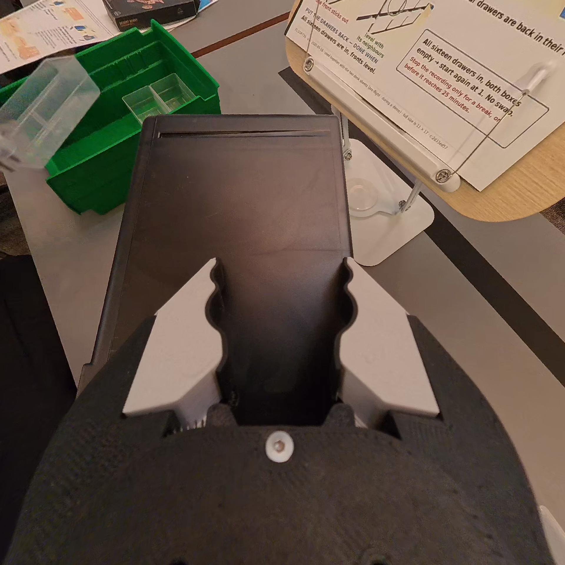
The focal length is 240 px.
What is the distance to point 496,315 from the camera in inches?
13.82

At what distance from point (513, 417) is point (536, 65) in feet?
1.257

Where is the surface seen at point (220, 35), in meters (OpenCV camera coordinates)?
(-0.144, -0.573, 0.549)

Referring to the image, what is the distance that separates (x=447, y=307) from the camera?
35.7 centimetres

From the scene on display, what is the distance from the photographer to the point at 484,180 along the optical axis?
8.36 inches

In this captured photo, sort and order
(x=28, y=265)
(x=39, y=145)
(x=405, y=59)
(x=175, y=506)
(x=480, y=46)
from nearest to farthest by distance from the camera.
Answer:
(x=175, y=506), (x=480, y=46), (x=405, y=59), (x=39, y=145), (x=28, y=265)

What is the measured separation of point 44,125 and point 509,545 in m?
0.453

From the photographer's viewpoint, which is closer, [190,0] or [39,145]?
[39,145]

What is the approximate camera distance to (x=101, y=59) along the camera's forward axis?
407mm

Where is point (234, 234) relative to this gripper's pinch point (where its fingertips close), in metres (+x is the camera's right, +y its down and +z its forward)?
(-0.033, -0.017, 0.007)

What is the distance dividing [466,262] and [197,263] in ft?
1.354

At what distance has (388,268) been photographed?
377mm

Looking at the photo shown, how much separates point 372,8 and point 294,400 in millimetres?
357

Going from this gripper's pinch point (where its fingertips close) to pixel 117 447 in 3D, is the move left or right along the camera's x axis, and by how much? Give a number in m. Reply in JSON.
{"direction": "left", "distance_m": 0.037}

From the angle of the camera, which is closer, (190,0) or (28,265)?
(28,265)

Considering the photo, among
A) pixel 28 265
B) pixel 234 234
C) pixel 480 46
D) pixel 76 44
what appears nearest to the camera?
pixel 234 234

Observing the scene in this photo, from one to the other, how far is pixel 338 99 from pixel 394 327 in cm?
27.0

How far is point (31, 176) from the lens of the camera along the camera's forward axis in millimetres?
442

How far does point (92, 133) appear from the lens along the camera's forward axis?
1.540 feet

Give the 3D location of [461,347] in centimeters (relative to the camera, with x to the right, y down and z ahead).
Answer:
(25.6, 9.3, 33.9)

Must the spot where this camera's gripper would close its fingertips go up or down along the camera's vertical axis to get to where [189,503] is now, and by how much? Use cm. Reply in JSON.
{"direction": "down", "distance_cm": 5.4}

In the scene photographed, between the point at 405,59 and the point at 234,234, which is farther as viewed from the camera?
the point at 405,59

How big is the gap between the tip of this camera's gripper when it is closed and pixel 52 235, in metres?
0.474

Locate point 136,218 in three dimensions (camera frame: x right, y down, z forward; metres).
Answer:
(-0.102, -0.045, 0.166)

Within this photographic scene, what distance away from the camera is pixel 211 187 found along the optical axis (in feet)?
0.563

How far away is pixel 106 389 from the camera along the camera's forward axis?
0.064m

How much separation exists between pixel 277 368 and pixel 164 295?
82mm
